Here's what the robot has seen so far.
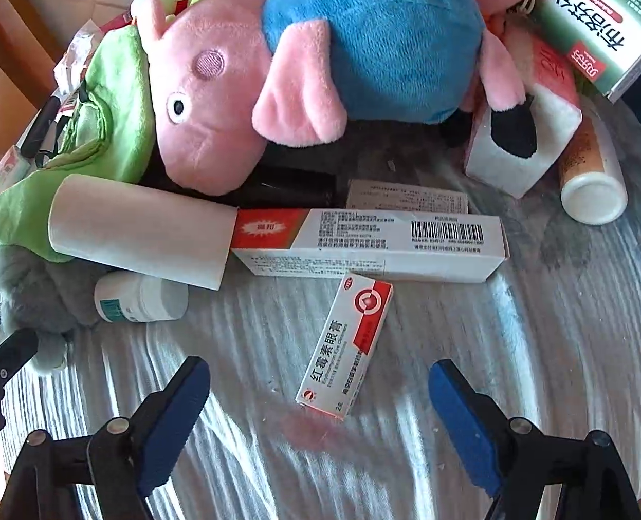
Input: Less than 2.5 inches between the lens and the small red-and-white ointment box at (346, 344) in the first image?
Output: No
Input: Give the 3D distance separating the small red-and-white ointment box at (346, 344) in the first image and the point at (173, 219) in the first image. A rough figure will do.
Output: 4 inches
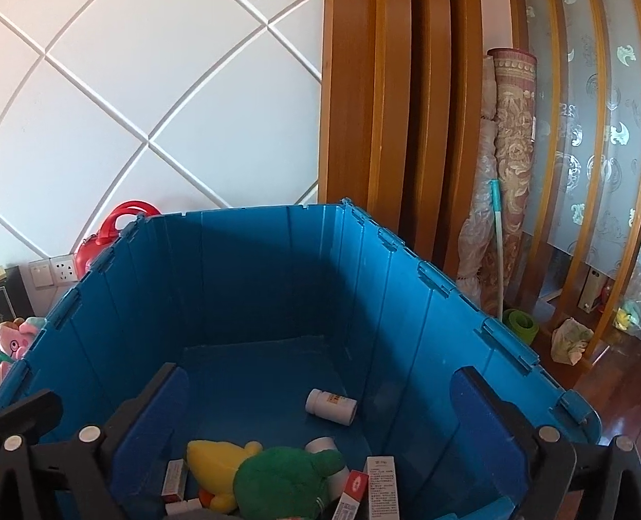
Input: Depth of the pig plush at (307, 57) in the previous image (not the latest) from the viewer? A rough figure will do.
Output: 4 inches
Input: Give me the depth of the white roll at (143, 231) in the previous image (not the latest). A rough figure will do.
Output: 5 inches
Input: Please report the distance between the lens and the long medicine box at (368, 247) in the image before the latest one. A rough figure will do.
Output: 5 inches
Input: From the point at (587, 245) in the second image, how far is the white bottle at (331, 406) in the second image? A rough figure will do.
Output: 44 inches
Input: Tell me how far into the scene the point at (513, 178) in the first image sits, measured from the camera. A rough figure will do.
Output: 7 inches
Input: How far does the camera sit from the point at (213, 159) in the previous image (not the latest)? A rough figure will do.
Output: 5 inches
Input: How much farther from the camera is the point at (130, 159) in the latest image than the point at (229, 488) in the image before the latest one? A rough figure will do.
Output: 20 inches
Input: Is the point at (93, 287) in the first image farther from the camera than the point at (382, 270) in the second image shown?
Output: No
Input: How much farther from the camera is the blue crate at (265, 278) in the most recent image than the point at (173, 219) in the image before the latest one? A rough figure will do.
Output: 19 inches
